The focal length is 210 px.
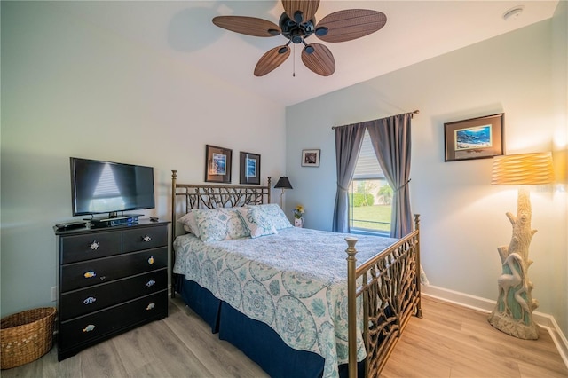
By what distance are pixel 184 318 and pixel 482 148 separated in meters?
3.65

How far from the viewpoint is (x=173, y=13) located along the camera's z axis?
1.96 meters

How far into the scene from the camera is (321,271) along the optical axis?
1.44 metres

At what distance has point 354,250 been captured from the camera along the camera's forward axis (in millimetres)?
1081

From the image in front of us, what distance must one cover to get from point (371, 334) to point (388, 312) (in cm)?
55

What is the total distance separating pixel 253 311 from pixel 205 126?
244 cm

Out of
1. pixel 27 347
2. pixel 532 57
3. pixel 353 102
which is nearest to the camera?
pixel 27 347

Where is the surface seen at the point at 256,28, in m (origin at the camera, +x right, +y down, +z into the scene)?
(-0.21, -1.24, 1.64)

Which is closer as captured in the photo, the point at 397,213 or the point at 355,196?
the point at 397,213

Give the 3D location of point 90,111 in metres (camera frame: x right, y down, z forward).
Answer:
(-1.90, -0.76, 2.08)

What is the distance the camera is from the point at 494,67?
2.28 m

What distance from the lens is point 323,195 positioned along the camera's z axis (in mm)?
3629

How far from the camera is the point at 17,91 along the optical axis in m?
1.74

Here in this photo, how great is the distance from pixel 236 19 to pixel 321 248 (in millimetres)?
2022

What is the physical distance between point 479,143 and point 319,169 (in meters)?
2.04

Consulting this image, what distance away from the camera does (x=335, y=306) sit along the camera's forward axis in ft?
3.89

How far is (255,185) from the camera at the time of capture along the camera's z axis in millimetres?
3670

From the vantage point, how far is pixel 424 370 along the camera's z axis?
1513 mm

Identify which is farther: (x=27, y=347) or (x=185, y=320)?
(x=185, y=320)

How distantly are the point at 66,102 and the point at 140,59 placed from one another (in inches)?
35.6

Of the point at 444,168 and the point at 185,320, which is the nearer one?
the point at 185,320

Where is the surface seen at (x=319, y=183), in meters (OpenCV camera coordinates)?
(0.62, -0.10, 3.68)

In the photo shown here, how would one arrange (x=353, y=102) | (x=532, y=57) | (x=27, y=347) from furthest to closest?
(x=353, y=102), (x=532, y=57), (x=27, y=347)
